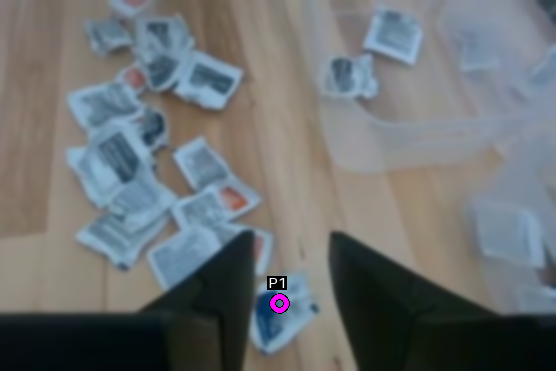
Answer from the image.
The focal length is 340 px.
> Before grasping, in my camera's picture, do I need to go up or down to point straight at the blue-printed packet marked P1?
down
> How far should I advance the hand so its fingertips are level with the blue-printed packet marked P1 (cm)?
8.7 cm
